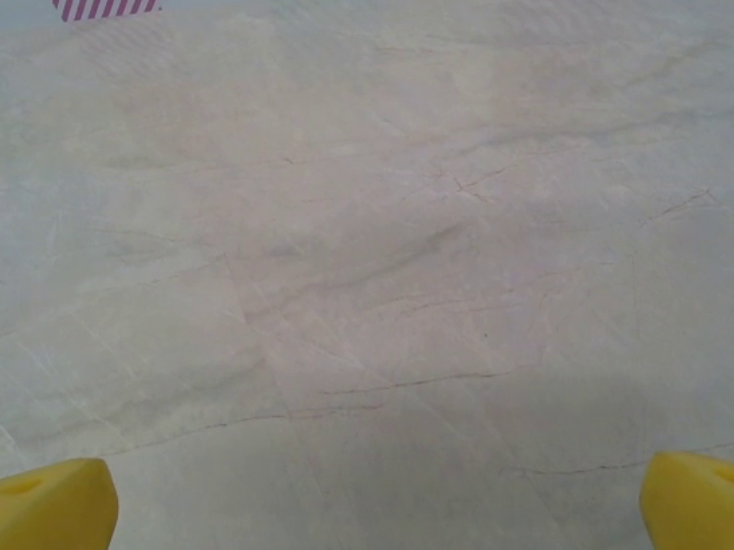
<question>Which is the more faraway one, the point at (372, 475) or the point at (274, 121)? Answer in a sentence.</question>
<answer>The point at (274, 121) is deeper.</answer>
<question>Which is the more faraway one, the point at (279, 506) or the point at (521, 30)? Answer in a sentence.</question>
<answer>The point at (521, 30) is deeper.</answer>
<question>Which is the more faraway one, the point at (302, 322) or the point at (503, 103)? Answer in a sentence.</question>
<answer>The point at (503, 103) is deeper.</answer>
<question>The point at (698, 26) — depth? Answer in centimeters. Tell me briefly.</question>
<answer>About 29.6 centimeters from the camera.</answer>
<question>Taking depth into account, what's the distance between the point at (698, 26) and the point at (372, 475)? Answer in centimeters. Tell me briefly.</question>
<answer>About 30.5 centimeters, straight-line.</answer>
